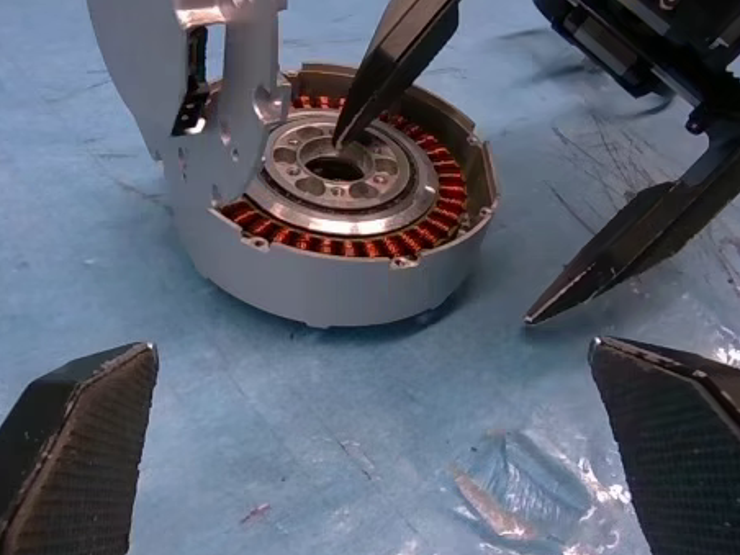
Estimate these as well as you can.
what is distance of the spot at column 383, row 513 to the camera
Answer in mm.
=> 158 mm
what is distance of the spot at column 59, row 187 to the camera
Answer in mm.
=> 215 mm
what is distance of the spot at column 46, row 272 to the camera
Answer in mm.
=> 188 mm
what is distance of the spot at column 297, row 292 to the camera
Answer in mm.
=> 170 mm
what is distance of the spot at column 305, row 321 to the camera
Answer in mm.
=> 177 mm
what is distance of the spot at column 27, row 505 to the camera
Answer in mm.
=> 58 mm
